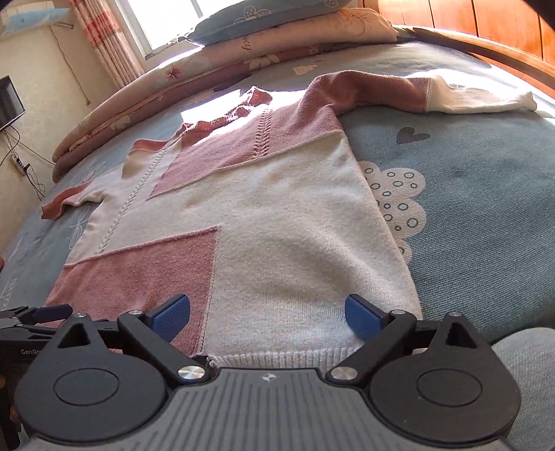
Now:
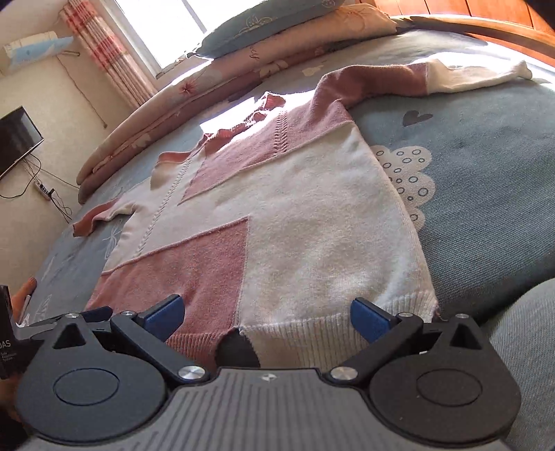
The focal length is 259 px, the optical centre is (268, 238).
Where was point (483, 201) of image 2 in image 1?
[476, 241]
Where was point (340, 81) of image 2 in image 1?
[333, 85]
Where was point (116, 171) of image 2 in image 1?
[92, 151]
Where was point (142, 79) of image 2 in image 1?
[131, 59]
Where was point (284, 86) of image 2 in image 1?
[273, 83]
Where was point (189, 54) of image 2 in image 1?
[180, 39]
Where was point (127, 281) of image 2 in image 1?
[88, 280]
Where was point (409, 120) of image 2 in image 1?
[404, 138]
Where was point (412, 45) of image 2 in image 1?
[412, 57]
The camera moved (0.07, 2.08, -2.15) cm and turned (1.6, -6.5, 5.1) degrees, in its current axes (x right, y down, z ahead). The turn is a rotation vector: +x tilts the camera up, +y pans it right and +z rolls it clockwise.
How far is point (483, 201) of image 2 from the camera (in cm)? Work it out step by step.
Match in image 1: (476, 241)
Lens distortion: too large to triangulate
Depth by eye ≈ 14.8 cm
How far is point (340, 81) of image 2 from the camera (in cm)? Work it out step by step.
Match in image 1: (333, 85)
Lens distortion: too large to triangulate
Depth by eye ≈ 33.9 cm
